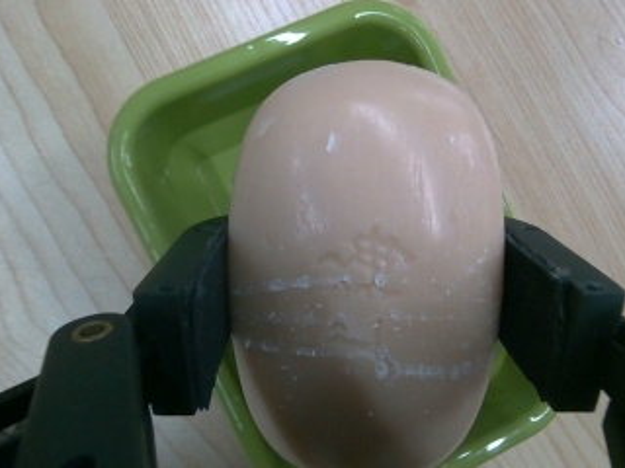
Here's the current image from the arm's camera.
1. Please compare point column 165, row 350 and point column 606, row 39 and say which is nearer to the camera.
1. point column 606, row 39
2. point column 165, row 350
2
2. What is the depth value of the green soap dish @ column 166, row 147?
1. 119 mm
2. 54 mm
1
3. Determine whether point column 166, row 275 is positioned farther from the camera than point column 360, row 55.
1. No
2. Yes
1
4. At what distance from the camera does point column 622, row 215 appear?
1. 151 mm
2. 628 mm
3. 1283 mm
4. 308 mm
1
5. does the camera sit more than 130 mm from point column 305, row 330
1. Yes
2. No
2
